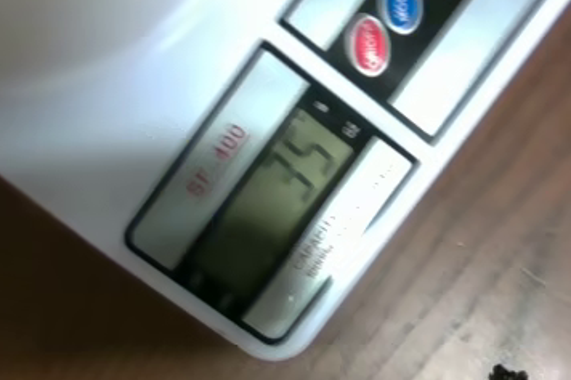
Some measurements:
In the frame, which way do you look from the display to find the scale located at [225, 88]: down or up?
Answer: up
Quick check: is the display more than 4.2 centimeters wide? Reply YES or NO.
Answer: NO
